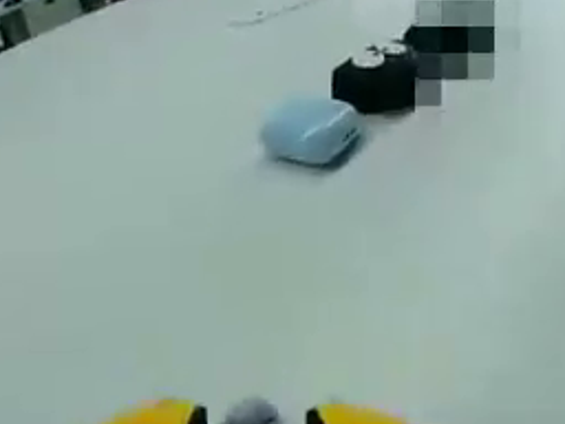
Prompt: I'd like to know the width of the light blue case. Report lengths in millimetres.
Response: 54 mm, roughly.

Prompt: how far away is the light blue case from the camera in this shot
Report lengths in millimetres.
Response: About 240 mm.

